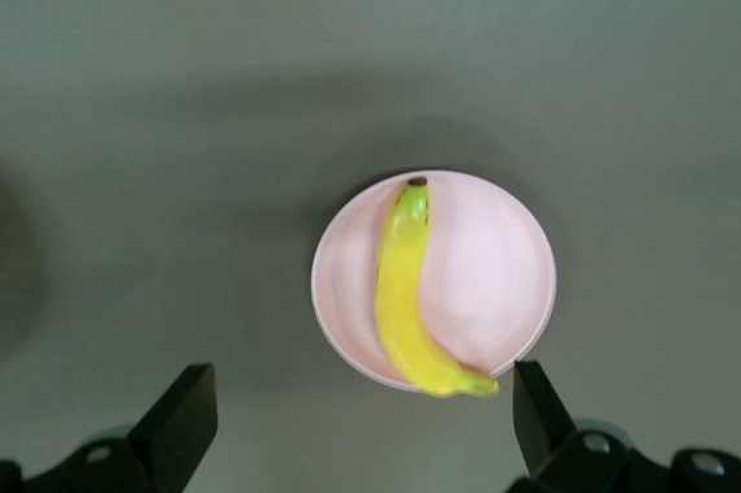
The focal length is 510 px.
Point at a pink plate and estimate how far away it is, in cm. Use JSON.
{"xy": [489, 275], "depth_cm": 42.8}
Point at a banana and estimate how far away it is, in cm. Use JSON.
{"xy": [418, 359], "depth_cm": 42.1}
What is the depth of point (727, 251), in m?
0.421
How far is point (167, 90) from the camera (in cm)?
39.2
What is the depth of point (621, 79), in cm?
38.3
